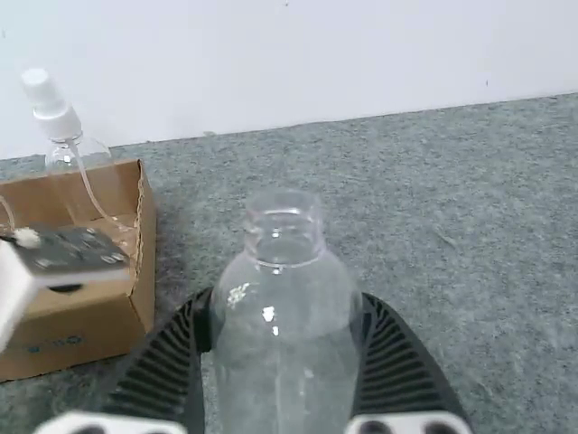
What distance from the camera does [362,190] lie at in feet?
1.458

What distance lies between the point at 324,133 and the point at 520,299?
0.306m

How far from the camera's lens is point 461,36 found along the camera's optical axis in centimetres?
52.2

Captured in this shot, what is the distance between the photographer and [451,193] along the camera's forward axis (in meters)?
0.439

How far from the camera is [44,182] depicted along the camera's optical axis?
1.217ft

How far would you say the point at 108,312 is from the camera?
257 mm

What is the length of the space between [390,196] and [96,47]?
1.176 ft

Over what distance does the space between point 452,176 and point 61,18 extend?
1.481 ft

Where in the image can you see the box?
(72, 297)

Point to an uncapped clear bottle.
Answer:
(284,297)

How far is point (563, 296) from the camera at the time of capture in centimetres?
34.2

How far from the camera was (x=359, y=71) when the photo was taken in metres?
0.528

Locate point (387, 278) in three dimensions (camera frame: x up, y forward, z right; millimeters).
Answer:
(-53, 356, 79)

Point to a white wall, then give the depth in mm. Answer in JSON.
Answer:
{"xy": [316, 54], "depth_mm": 503}

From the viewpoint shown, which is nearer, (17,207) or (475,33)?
(17,207)

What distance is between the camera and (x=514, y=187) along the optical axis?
449 millimetres

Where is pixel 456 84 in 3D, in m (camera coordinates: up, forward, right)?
(0.185, 0.567, 0.221)

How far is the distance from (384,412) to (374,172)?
0.403 meters

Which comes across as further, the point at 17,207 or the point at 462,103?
the point at 462,103
